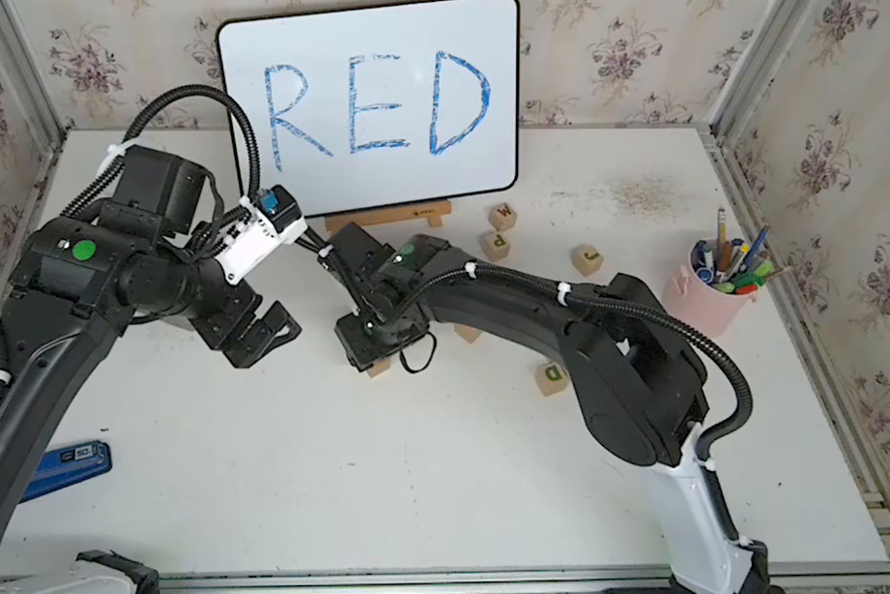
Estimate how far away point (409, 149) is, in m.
1.031
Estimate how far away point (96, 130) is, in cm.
124.5
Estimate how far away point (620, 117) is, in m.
1.269
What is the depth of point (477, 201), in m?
1.087
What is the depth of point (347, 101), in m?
0.982
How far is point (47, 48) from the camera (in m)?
1.130
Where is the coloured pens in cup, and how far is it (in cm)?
(729, 266), 92.8 cm
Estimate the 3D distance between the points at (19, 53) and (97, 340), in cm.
79.4
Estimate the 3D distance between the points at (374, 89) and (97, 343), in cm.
59.3
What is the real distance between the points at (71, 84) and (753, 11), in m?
1.104
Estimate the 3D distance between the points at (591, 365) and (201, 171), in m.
0.341
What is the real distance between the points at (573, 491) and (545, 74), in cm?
65.4
